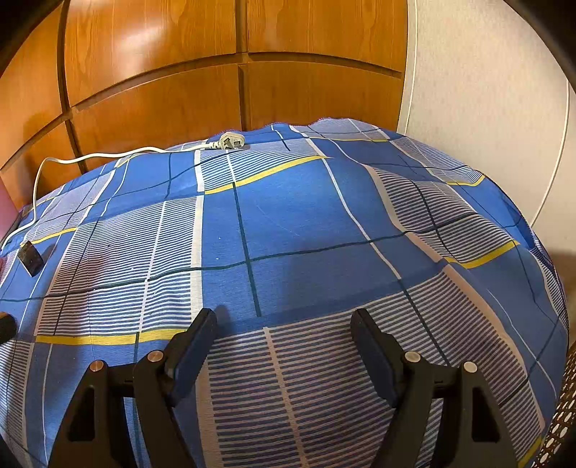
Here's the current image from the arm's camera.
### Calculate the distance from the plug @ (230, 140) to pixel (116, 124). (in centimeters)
26.8 cm.

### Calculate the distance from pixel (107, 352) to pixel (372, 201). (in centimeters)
24.0 cm.

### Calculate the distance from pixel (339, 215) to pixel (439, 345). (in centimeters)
13.1 cm.

